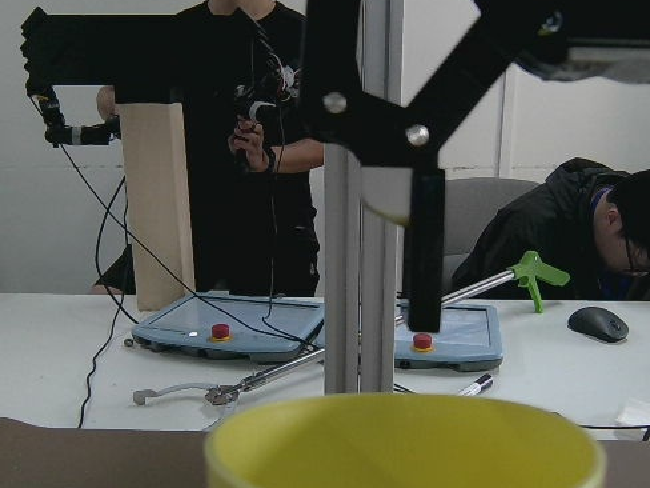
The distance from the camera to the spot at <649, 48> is 151 millimeters.
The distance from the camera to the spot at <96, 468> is 546 millimeters.
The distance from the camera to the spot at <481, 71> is 165 millimeters.
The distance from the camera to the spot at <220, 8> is 1430 millimeters.
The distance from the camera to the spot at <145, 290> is 1214 millimeters.
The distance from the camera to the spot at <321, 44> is 172 millimeters.
